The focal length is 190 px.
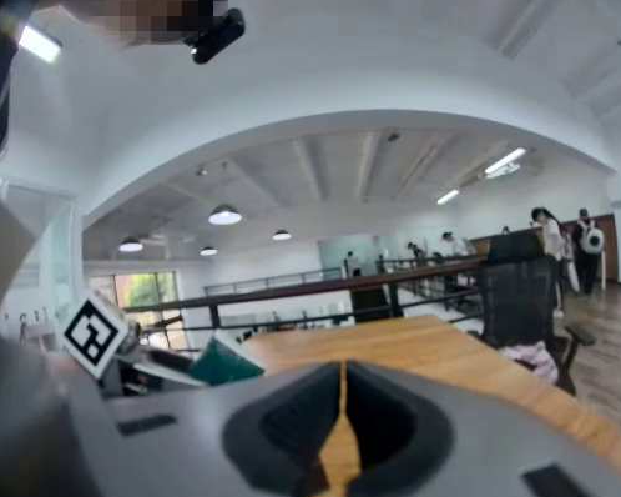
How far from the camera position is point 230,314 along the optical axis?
6545mm

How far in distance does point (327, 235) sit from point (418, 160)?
139.39 inches

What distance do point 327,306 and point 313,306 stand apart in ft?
1.577

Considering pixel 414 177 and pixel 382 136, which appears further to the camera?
pixel 414 177

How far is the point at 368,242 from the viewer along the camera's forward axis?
6.649m

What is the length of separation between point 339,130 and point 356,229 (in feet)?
16.307

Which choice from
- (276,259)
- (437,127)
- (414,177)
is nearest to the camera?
(437,127)

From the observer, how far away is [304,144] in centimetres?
376.2

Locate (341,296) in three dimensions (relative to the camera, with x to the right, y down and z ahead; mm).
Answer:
(997, 1592, 6022)

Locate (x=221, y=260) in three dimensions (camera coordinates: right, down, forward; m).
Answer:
(-3.297, 0.383, 6.782)

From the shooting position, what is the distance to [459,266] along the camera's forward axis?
100.2 cm

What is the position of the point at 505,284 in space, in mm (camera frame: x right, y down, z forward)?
(1088, 170, 705)

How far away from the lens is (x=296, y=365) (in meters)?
0.584

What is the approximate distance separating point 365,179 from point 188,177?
4.438 metres

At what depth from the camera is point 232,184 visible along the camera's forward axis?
474.4 cm

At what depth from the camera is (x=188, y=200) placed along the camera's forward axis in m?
5.002

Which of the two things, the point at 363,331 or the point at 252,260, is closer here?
the point at 363,331

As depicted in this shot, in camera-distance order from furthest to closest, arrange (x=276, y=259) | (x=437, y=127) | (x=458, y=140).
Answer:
(x=276, y=259)
(x=458, y=140)
(x=437, y=127)

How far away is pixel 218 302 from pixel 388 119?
1.836 meters

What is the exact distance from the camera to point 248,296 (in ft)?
4.138

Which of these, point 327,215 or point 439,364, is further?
point 327,215

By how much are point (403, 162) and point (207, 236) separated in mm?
6745

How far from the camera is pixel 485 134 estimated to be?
1.167 m
